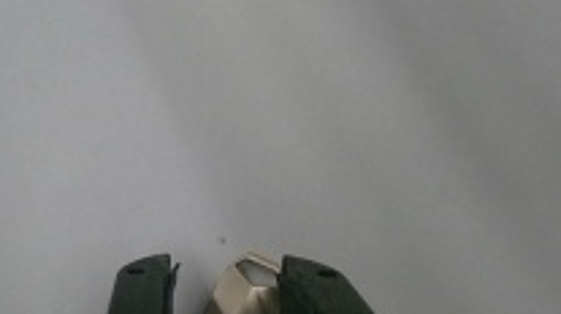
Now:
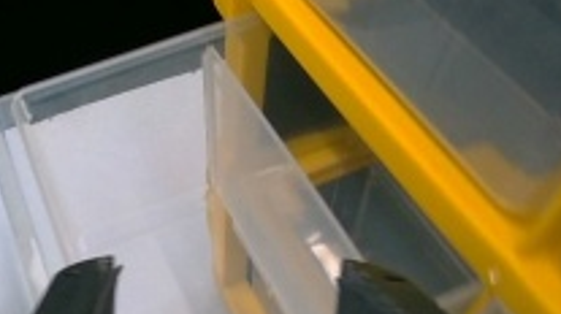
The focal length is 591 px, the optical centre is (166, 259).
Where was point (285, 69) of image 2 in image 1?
out of view
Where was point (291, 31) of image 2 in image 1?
out of view
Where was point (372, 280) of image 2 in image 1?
on the gripper
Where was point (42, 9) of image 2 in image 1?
out of view
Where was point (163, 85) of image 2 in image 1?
out of view
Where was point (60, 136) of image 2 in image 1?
out of view
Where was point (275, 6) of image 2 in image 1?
out of view
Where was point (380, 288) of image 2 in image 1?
on the gripper
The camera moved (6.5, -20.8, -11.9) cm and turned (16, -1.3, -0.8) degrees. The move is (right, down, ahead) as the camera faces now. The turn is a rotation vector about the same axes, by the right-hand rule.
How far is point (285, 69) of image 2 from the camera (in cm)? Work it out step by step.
Match in image 1: out of view, so can't triangulate
Depth by eye ≈ 21.3 cm
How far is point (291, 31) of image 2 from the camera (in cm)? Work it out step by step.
Match in image 1: out of view, so can't triangulate
Depth by eye ≈ 17.0 cm
